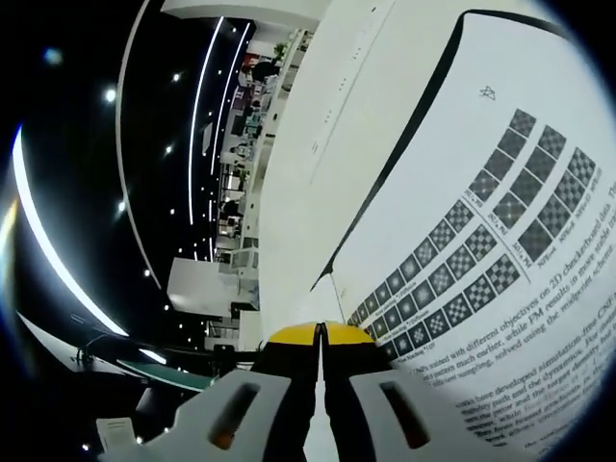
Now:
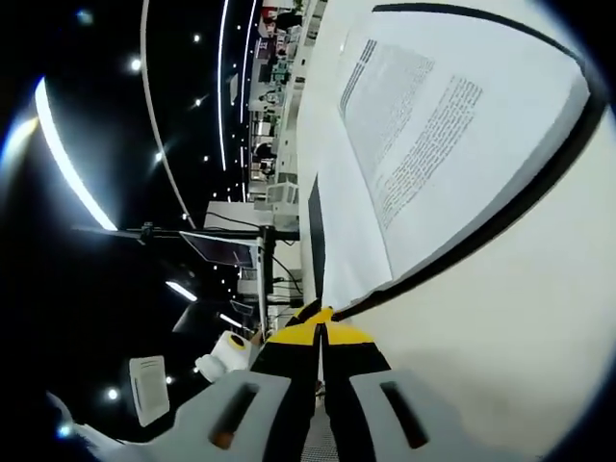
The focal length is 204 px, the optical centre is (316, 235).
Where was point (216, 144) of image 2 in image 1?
[184, 197]
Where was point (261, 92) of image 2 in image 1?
[233, 144]
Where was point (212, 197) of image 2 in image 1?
[177, 253]
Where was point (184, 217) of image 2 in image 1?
[147, 273]
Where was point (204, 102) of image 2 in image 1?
[175, 150]
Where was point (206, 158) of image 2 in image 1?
[172, 211]
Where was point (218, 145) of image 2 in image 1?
[186, 198]
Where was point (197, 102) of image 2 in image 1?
[168, 149]
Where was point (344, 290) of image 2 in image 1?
out of view
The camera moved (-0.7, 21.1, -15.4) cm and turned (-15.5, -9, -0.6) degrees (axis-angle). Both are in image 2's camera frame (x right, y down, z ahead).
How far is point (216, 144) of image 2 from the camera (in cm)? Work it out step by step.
In image 1: (184, 197)
Lens distortion: too large to triangulate
Depth by eye ~ 446.0 cm
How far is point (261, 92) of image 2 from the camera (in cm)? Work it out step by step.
In image 1: (233, 144)
Lens distortion: too large to triangulate
Depth by eye ~ 480.1 cm
